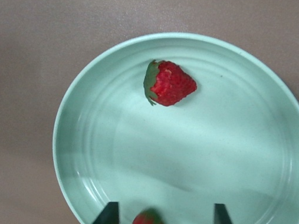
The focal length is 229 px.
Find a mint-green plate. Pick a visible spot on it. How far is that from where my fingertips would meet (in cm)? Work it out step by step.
Where the fingertips would meet: pixel (166, 221), depth ≈ 16.4 cm
Mint-green plate: pixel (285, 132), depth ≈ 16.0 cm
Ahead = object depth - fingertip depth = 16.0 - 16.4 = -0.4 cm
Right of the fingertips ≈ 8.4 cm
Down from the fingertips ≈ -6.4 cm
Total distance = sqrt(ahead^2 + right^2 + down^2) = sqrt((-0.4)^2 + 8.4^2 + (-6.4)^2) = 10.6 cm
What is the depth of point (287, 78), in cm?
16.3
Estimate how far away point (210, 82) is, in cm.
16.9
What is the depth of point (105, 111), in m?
0.185
